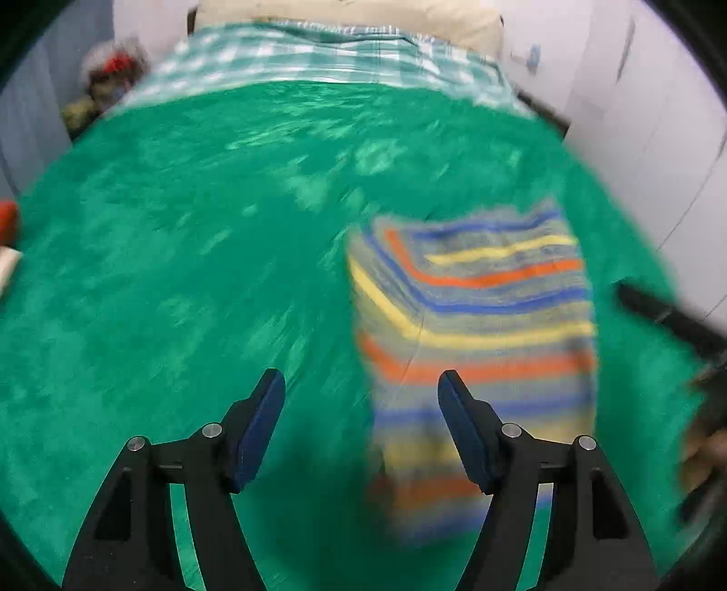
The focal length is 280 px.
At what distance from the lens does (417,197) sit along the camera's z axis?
29.0 cm

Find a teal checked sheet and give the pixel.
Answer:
[317, 54]

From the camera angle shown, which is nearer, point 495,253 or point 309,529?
point 309,529

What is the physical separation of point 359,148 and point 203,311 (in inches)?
11.60

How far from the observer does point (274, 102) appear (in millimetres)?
484

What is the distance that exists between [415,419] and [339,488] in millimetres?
63

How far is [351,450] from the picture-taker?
0.493ft

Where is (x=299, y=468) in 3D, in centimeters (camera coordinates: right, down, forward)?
(-3.6, 9.8, 14.1)

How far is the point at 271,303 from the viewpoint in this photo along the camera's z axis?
0.20 metres

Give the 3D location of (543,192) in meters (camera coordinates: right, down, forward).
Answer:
(0.278, -0.165, 0.338)

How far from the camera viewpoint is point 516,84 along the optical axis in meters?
1.13

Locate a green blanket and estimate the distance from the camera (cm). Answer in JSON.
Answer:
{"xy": [181, 272], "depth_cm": 20.9}

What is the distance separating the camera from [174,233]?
0.766ft

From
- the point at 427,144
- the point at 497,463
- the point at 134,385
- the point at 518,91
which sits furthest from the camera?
the point at 518,91

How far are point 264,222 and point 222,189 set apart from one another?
0.296ft

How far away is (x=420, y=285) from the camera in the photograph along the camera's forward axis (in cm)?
21.2

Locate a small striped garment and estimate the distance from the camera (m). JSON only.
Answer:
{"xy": [477, 309], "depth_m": 0.206}

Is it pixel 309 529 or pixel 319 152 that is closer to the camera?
pixel 309 529

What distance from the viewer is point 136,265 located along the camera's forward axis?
0.21m

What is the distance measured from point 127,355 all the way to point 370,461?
19.5 cm
